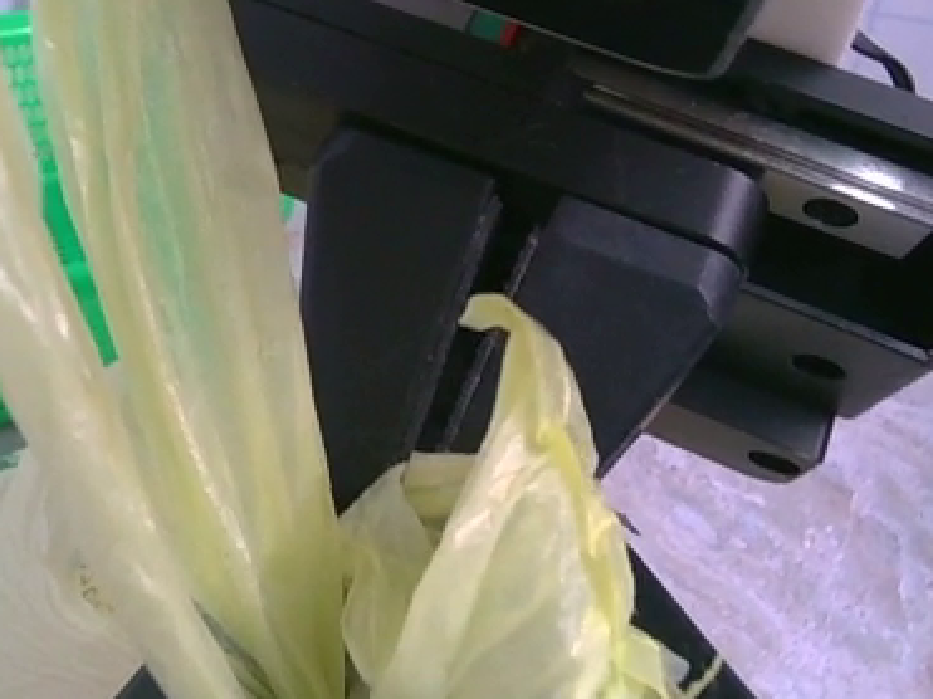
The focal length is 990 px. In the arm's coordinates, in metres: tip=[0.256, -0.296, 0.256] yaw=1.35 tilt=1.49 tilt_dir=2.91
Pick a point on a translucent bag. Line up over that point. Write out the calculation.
Translucent bag: pixel (182, 458)
Where the gripper would land: (430, 570)
Error right in the picture ≈ -0.021 m
Error up in the picture ≈ -0.007 m, after correcting for the viewing angle (in raw pixels, the point is above the landing spot)
Picture right, in the arm's axes = (cos(yaw), sin(yaw)) = (cos(1.35), sin(1.35)) = (0.219, 0.976)
Picture up, in the arm's axes = (-sin(yaw), cos(yaw)) = (-0.976, 0.219)
Move = error right × picture right + error up × picture up = -0.021 × (0.219, 0.976) + (-0.007) × (-0.976, 0.219) = (0.002, -0.022) m
Goal = tip + move = (0.256, -0.296) + (0.002, -0.022) = (0.258, -0.318) m
Distance to move = √(0.002² + (-0.022)²) = 0.022 m
Lined up before moving (within 0.02 m)? 0.022 ≥ 0.02, so no
